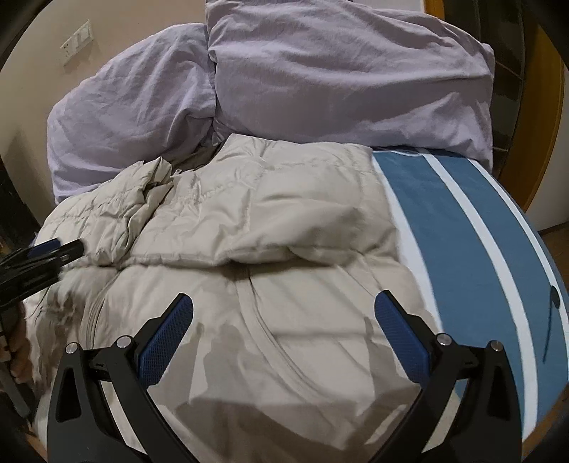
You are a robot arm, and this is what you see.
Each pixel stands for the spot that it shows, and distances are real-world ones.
How far off is the point at column 189, row 396 from the point at column 143, row 182?
21.5 centimeters
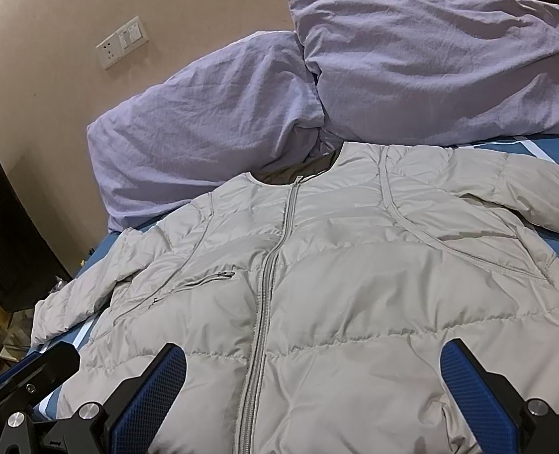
How far off is the point at column 101, row 107 from the point at column 175, row 315?
78.5 centimeters
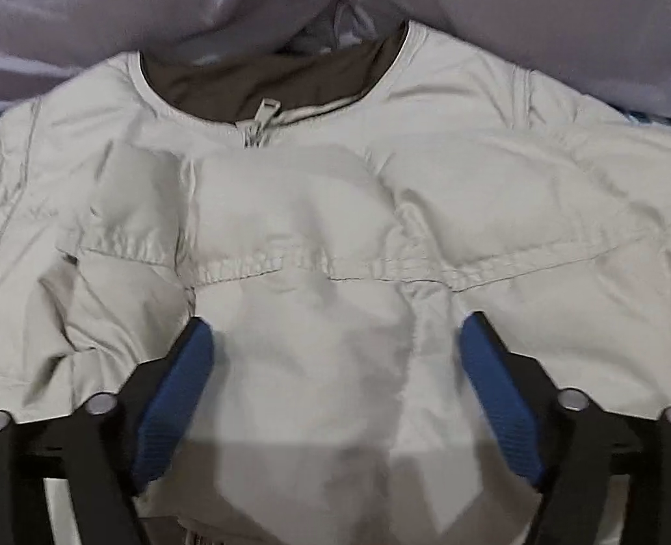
How far off is the point at column 29, row 116 from the point at column 103, row 408?
27.3 centimeters
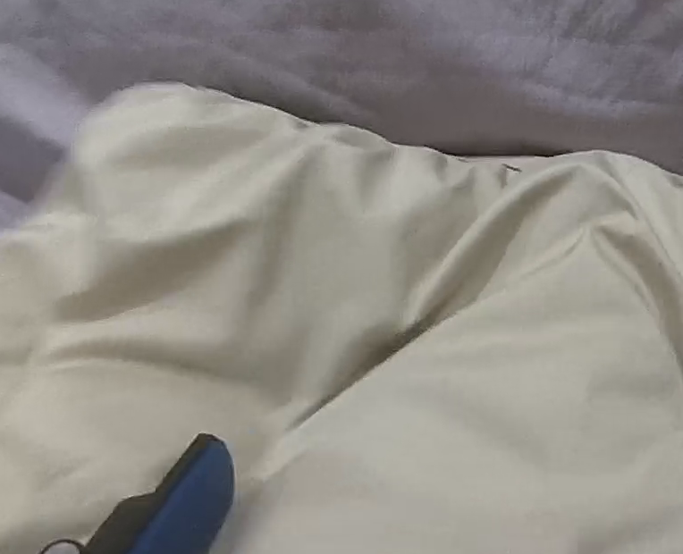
How far off is the point at column 233, row 46 from the point at column 145, row 7?
4.5 centimeters
